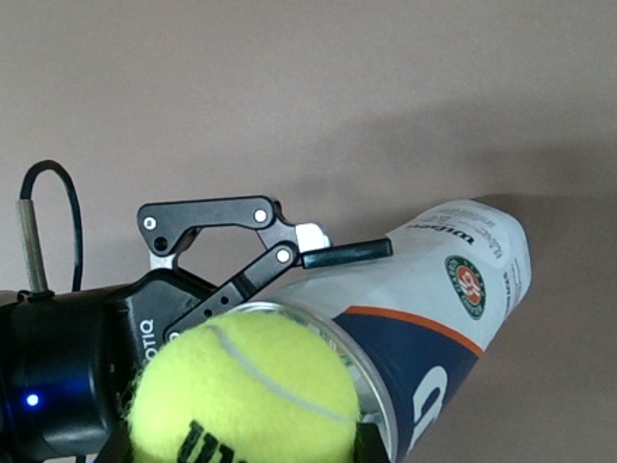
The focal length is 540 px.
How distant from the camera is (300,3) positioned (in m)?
0.370

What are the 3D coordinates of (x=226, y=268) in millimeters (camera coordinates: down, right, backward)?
(33, -73, -478)

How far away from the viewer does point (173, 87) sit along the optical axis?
0.460 metres

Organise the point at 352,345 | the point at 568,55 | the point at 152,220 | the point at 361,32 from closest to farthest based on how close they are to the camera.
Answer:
the point at 352,345 → the point at 152,220 → the point at 568,55 → the point at 361,32

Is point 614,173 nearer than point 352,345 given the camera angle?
No

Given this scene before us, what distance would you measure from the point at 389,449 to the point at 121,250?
1.548 feet

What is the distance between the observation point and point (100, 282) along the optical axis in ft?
1.988

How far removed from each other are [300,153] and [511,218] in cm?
16.4

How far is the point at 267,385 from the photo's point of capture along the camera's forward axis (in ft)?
0.433

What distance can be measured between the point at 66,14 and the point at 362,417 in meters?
0.516

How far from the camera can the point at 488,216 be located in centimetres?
27.2

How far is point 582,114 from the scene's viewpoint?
0.292 meters

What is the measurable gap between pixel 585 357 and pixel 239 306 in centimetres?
23.8

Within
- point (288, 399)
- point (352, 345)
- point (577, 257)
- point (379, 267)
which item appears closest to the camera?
point (288, 399)

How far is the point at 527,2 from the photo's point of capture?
293 millimetres

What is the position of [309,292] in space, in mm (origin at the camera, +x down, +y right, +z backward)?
(20, 0, -177)

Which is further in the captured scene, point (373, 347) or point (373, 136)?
point (373, 136)

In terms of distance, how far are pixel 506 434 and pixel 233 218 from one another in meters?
0.265

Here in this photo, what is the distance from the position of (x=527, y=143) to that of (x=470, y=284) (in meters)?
0.133

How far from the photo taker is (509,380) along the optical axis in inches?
13.77

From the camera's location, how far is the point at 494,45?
12.11 inches

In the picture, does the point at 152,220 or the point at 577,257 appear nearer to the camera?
the point at 152,220

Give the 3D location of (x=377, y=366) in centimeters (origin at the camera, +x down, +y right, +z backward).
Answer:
(3.9, 2.0, -15.6)
